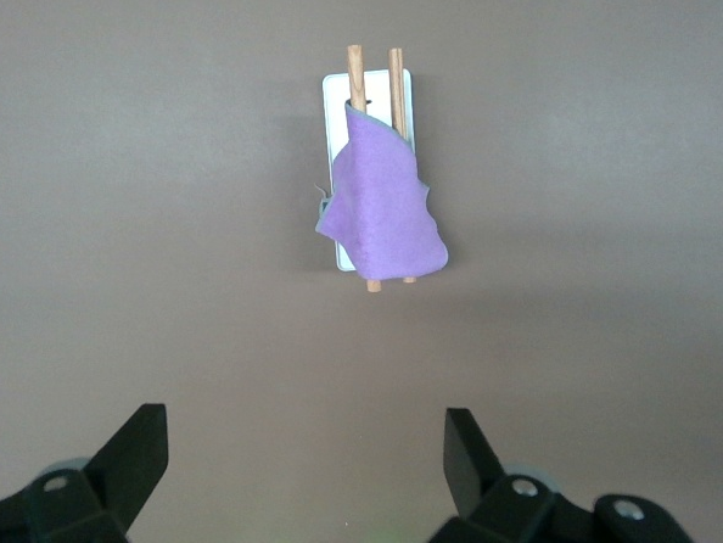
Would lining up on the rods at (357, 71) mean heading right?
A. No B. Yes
B. Yes
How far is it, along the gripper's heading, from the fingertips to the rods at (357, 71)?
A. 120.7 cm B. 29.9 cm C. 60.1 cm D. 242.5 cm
B. 29.9 cm
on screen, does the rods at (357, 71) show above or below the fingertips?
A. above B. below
A. above
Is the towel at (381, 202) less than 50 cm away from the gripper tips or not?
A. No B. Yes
B. Yes
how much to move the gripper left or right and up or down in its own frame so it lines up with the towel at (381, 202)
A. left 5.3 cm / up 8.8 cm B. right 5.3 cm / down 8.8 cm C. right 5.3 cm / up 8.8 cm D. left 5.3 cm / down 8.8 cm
C. right 5.3 cm / up 8.8 cm
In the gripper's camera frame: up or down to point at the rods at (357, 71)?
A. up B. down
A. up
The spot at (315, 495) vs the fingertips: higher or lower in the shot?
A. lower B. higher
A. lower
